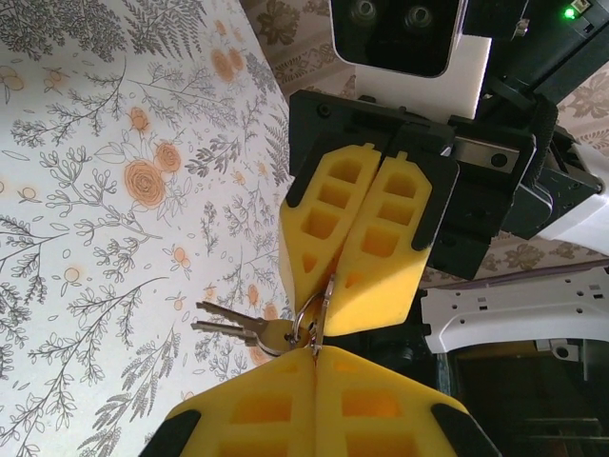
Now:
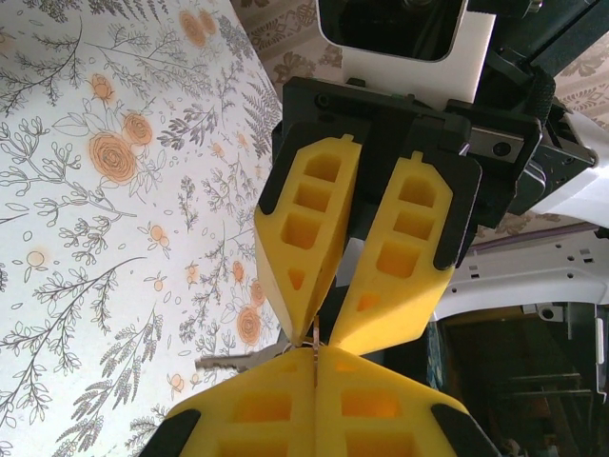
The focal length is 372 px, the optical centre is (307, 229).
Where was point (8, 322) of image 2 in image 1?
[44, 332]
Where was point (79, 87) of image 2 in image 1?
[119, 119]
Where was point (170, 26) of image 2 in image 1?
[202, 63]
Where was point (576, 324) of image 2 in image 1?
[591, 364]
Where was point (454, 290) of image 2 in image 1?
[462, 321]
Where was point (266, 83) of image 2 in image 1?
[287, 114]
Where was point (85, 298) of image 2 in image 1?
[112, 313]
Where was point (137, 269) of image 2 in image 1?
[160, 289]
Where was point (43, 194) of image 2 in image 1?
[82, 216]
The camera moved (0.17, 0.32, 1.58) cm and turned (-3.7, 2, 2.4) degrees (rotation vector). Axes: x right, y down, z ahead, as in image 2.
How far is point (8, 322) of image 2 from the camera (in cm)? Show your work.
Same point in image 1: (44, 332)
Lens distortion: small
With the camera's turn undone = (44, 332) rotated by (3.7, -2, -2.4) degrees = (33, 320)
Parallax in x = 33 - 8 = 25 px
Pixels from centre = 33 - 307 = -274 px
Depth = (focal length * move right - pixels from centre * move ahead) / parallax = (372 * 0.17 - (-274) * 1.58) / 25 = (63.24 - (-432.92)) / 25 = 496.16 / 25 = 19.8 cm
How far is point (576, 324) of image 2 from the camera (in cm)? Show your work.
Same point in image 1: (591, 364)
Lens distortion: small
With the camera's turn undone = (591, 364) rotated by (3.7, -2, -2.4) degrees = (570, 323)
Parallax in x = 570 - 576 = -6 px, too small to triangulate
Depth: about 79.8 cm
